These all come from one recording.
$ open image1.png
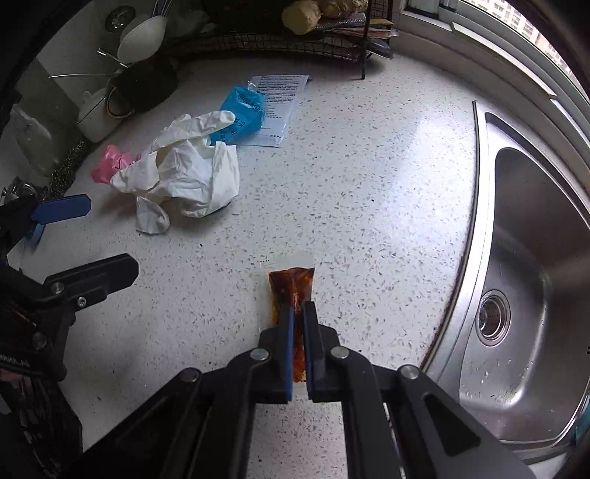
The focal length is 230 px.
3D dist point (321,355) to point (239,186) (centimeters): 14
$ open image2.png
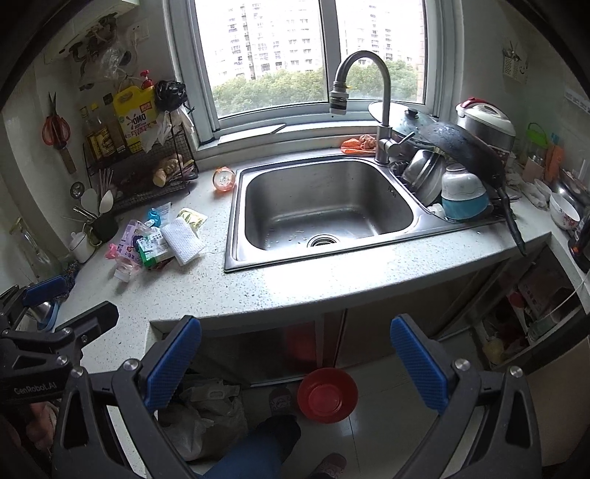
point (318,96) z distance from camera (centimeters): 68
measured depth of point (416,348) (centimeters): 8
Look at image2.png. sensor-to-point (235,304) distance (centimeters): 33
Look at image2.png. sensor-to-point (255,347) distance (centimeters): 48
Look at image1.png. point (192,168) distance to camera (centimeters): 13
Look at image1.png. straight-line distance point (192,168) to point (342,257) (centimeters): 12
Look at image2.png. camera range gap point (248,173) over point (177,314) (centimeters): 31
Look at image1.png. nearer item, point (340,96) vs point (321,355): point (321,355)
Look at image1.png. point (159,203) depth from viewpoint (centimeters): 16
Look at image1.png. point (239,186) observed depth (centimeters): 17
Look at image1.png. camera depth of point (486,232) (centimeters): 13
